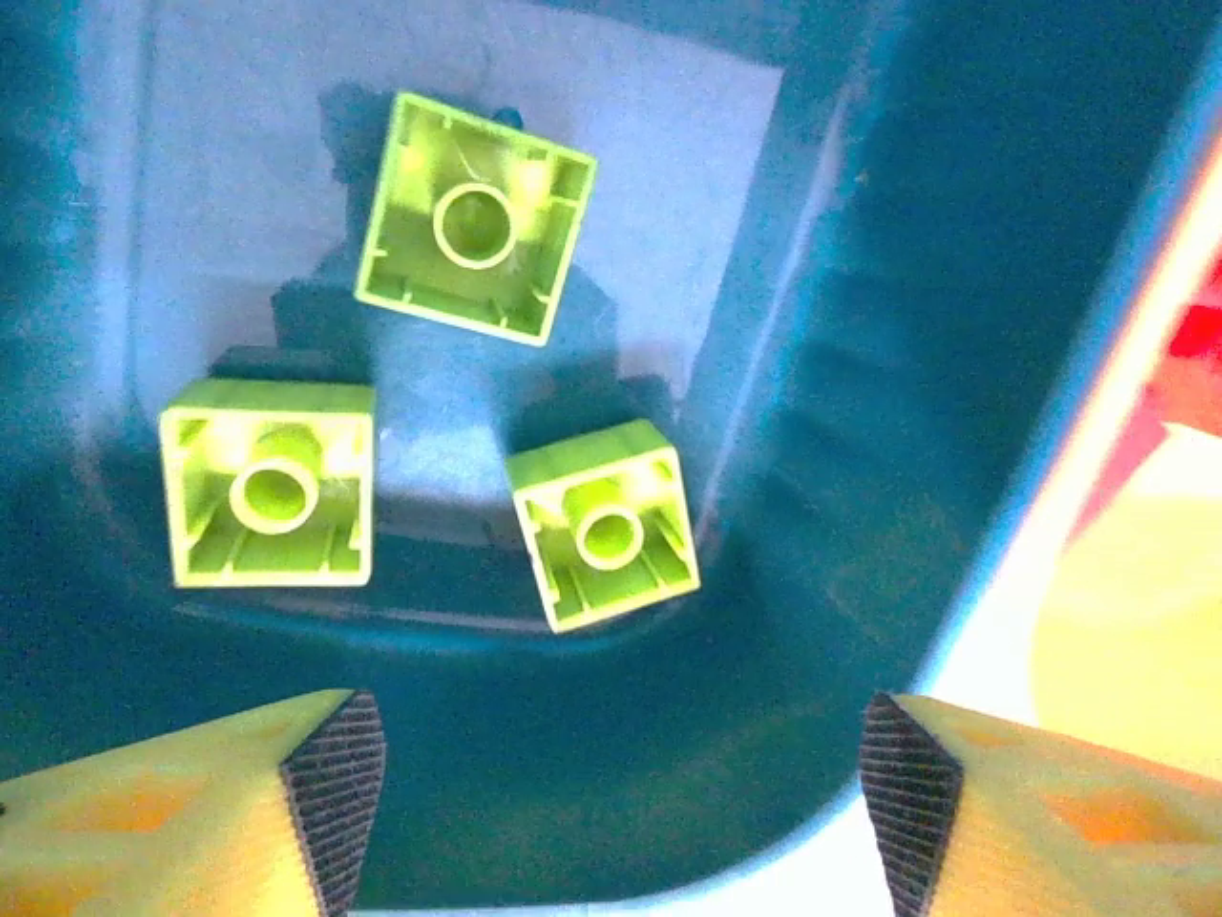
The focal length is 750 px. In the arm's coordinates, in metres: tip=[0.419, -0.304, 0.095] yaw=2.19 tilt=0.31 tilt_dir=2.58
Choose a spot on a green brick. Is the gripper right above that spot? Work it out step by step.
Green brick: pixel (600, 505)
Where the gripper would land: (539, 538)
Gap right in the picture ≈ 0.012 m
Gap up in the picture ≈ 0.006 m
Picture right, in the arm's axes = (cos(yaw), sin(yaw)) = (cos(2.19), sin(2.19)) = (-0.580, 0.814)
Picture up, in the arm's axes = (-sin(yaw), cos(yaw)) = (-0.814, -0.580)
Move = gap right × picture right + gap up × picture up = 0.012 × (-0.580, 0.814) + 0.006 × (-0.814, -0.580) = (-0.012, 0.006) m
New position = tip + move = (0.419, -0.304) + (-0.012, 0.006) = (0.407, -0.298) m
Length of the move = √((-0.012)² + 0.006²) = 0.013 m
Lined up (within 0.02 m)? 0.013 < 0.02, so yes
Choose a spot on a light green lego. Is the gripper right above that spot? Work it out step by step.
Light green lego: pixel (482, 201)
Where the gripper would land: (539, 538)
Gap right in the picture ≈ -0.008 m
Gap up in the picture ≈ 0.062 m
Picture right, in the arm's axes = (cos(yaw), sin(yaw)) = (cos(2.19), sin(2.19)) = (-0.580, 0.814)
Picture up, in the arm's axes = (-sin(yaw), cos(yaw)) = (-0.814, -0.580)
Move = gap right × picture right + gap up × picture up = -0.008 × (-0.580, 0.814) + 0.062 × (-0.814, -0.580) = (-0.046, -0.042) m
New position = tip + move = (0.419, -0.304) + (-0.046, -0.042) = (0.373, -0.346) m
Length of the move = √((-0.046)² + (-0.042)²) = 0.062 m
Lined up (within 0.02 m)? 0.062 ≥ 0.02, so no
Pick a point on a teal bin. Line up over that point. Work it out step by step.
Teal bin: pixel (860, 211)
Where the gripper would land: (539, 538)
Gap right in the picture ≈ 0.069 m
Gap up in the picture ≈ 0.059 m
Picture right, in the arm's axes = (cos(yaw), sin(yaw)) = (cos(2.19), sin(2.19)) = (-0.580, 0.814)
Picture up, in the arm's axes = (-sin(yaw), cos(yaw)) = (-0.814, -0.580)
Move = gap right × picture right + gap up × picture up = 0.069 × (-0.580, 0.814) + 0.059 × (-0.814, -0.580) = (-0.088, 0.022) m
New position = tip + move = (0.419, -0.304) + (-0.088, 0.022) = (0.331, -0.282) m
Length of the move = √((-0.088)² + 0.022²) = 0.091 m
Lined up already (within 0.02 m)? 0.091 ≥ 0.02, so no
